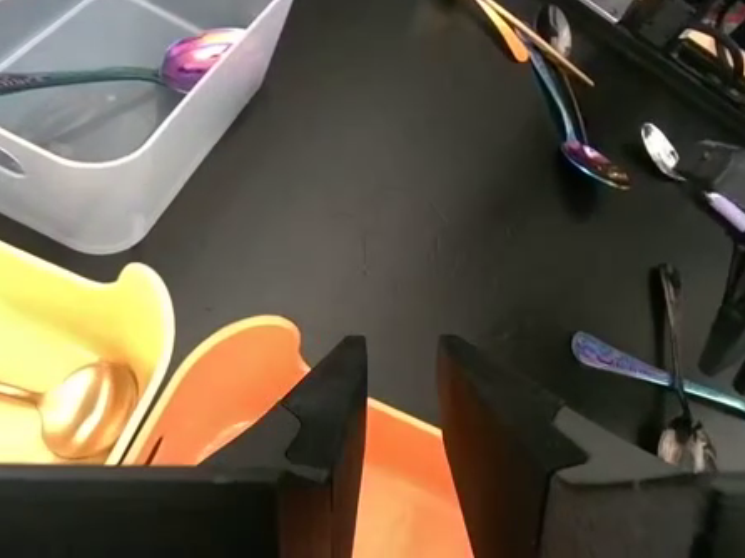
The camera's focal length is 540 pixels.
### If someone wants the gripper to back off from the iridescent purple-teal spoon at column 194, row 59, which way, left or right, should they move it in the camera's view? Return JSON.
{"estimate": "right"}

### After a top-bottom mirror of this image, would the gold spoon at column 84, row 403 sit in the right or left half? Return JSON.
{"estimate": "left"}

